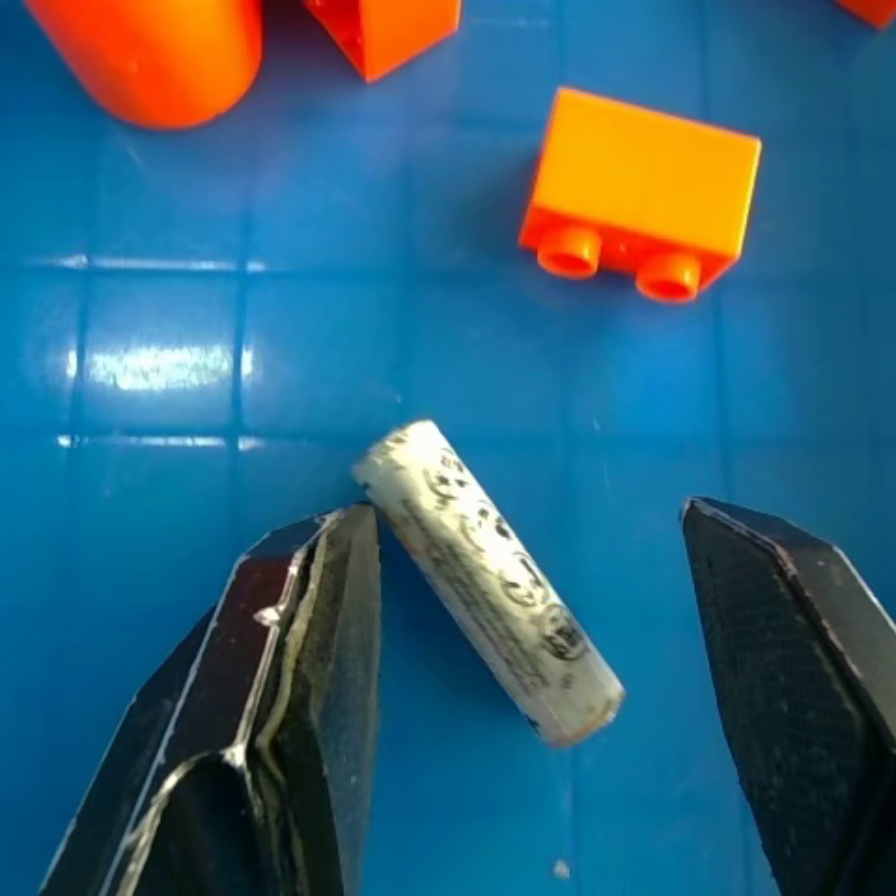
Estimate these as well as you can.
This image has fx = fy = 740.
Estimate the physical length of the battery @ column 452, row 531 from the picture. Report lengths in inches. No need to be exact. approx. 2 inches
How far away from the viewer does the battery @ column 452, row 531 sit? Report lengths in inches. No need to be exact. approx. 4 inches
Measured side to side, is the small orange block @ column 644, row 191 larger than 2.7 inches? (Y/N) N
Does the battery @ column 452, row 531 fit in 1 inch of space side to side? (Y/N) Y
